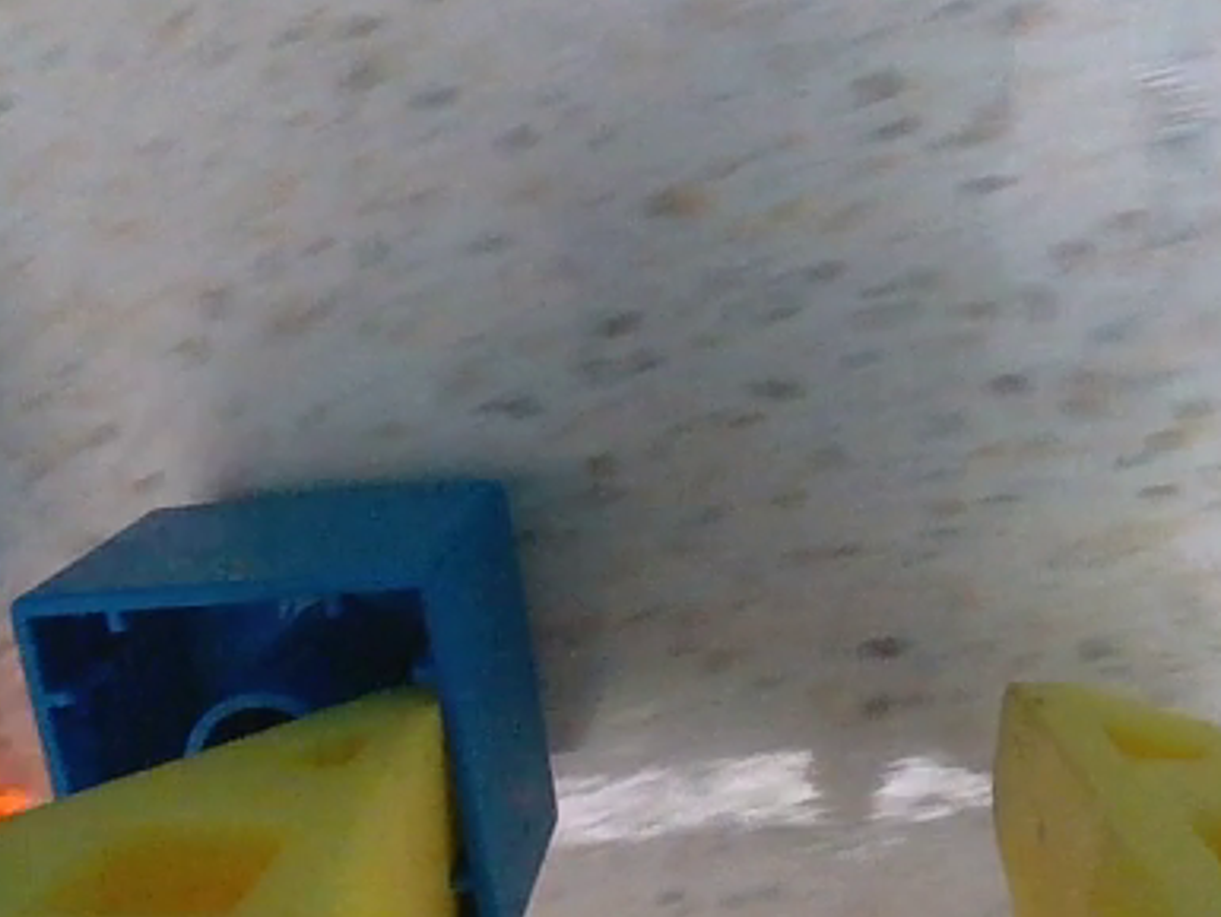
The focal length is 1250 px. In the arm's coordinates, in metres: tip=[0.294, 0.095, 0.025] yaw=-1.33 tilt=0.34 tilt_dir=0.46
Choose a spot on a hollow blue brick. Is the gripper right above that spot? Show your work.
Hollow blue brick: at (299, 626)
Spot straight below the gripper: (746, 663)
Error right in the image ≈ -0.034 m
Error up in the image ≈ 0.008 m
Image right, in the arm's axes = (cos(yaw), sin(yaw)) = (cos(-1.33), sin(-1.33)) = (0.238, -0.971)
Image up, in the arm's axes = (-sin(yaw), cos(yaw)) = (0.971, 0.238)
Move = error right × image right + error up × image up = -0.034 × (0.238, -0.971) + 0.008 × (0.971, 0.238) = (0.000, 0.035) m
Target = tip + move = (0.294, 0.095) + (0.000, 0.035) = (0.294, 0.130) m
Distance to move = √(0.000² + 0.035²) = 0.035 m
Lined up (within 0.02 m)? 0.035 ≥ 0.02, so no
